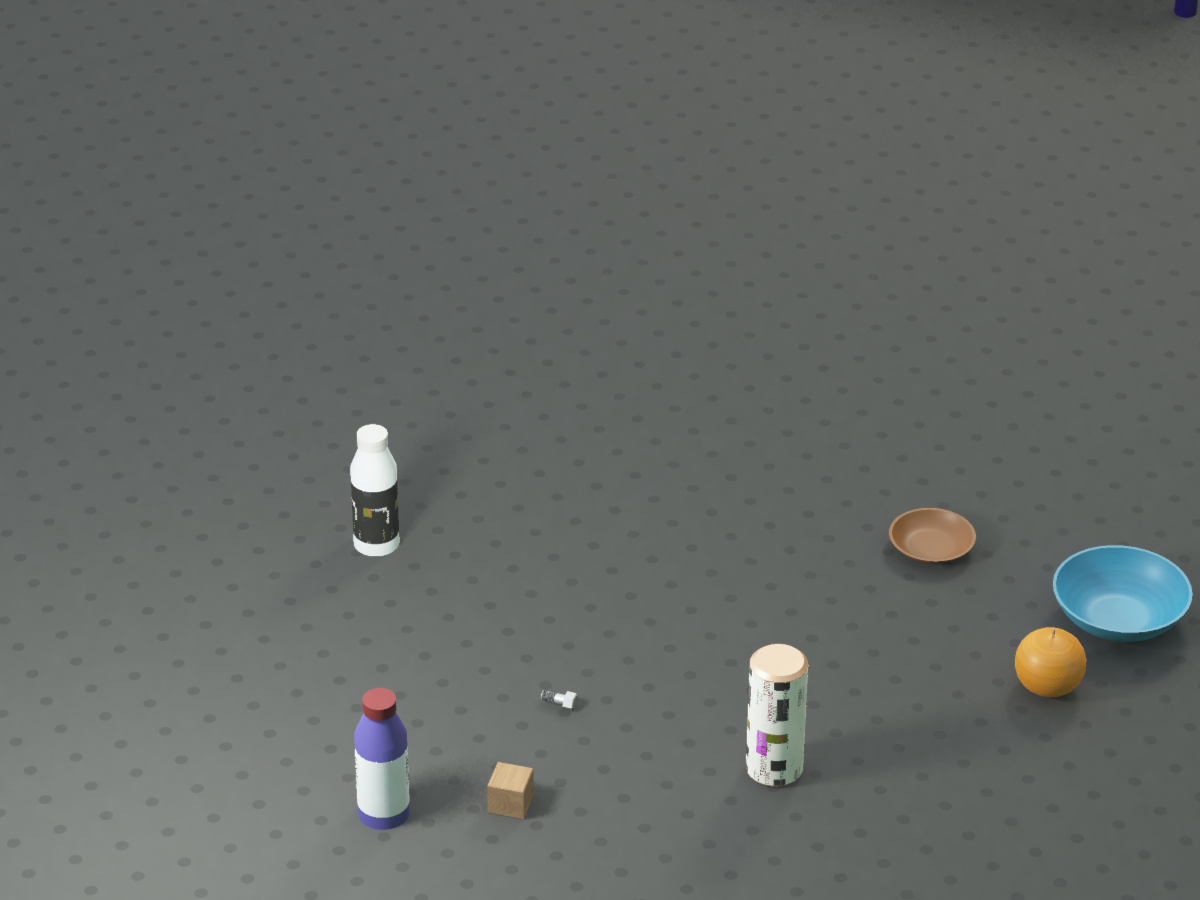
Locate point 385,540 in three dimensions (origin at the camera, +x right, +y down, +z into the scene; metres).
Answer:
(-0.214, 0.090, 3.624)

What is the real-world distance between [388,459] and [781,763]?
52.5 centimetres

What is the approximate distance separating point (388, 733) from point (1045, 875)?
604 millimetres

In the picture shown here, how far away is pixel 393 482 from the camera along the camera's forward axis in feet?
11.784

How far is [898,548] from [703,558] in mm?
195

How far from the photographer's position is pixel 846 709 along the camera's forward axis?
344.9 centimetres

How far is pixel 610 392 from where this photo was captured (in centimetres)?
385.8

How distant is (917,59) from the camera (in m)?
4.414

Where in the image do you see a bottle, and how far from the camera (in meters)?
[374, 493], 3.585 meters

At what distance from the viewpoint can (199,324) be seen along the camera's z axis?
3.956 metres

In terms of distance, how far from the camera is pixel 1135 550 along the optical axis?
3586mm

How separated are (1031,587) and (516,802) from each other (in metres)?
0.607

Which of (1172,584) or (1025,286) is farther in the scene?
(1025,286)

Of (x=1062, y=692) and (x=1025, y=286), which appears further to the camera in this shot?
(x=1025, y=286)

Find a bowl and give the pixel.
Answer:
(1122,592)

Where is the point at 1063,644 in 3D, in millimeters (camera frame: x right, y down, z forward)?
(438, 184, 3433)

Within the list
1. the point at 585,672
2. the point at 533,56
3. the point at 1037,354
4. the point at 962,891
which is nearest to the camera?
the point at 962,891

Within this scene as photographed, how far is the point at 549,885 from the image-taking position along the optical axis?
3.254 metres

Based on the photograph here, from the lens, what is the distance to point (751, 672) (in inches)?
129.82
